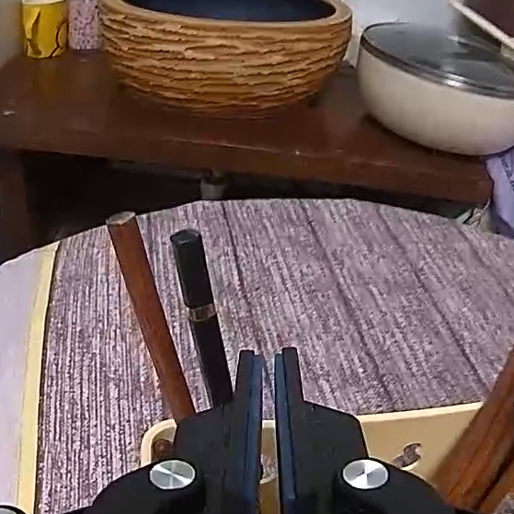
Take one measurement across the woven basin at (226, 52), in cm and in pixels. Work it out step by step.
True size ≈ 34.9 cm
Edges: (99, 39), (344, 55)
Size in pixels = √((344 − 99)² + (55 − 39)²) = 246 px
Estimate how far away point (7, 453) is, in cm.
30.9
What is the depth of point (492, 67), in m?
0.73
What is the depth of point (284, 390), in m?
0.11
